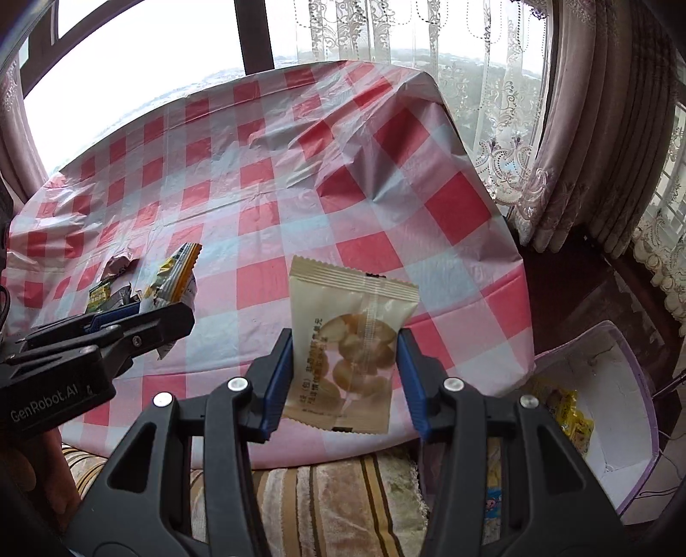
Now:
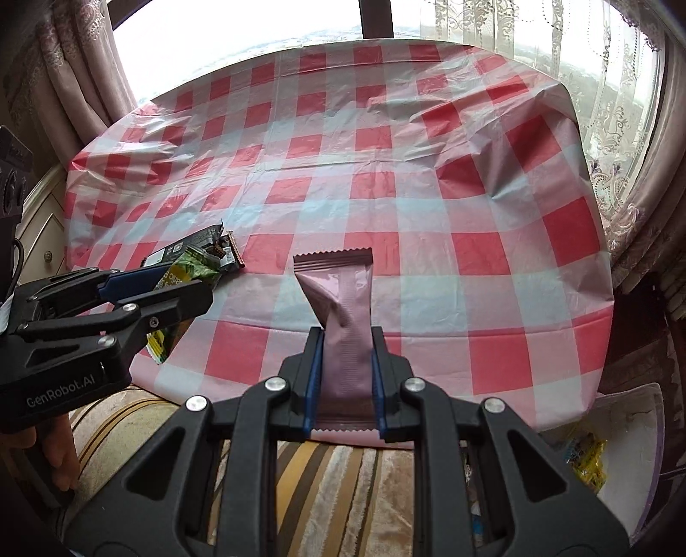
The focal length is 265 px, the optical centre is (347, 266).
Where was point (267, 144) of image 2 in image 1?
[163, 199]
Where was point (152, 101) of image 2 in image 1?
[60, 172]
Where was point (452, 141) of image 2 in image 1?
[327, 157]
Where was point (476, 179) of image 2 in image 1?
[354, 187]
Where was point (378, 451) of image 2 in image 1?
[312, 466]
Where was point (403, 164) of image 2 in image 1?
[285, 191]
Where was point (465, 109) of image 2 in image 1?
[336, 122]
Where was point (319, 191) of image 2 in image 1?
[211, 235]
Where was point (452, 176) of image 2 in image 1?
[332, 190]
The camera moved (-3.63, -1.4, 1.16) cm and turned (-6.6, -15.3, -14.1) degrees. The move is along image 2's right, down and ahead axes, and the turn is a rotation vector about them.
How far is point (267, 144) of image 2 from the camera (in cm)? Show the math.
Match in image 1: (163, 199)
Lens distortion: too large to triangulate
Depth by eye ≈ 41.5 cm
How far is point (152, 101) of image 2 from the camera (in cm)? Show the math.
Match in image 1: (60, 172)
Lens distortion: too large to triangulate
Depth by eye ≈ 46.2 cm
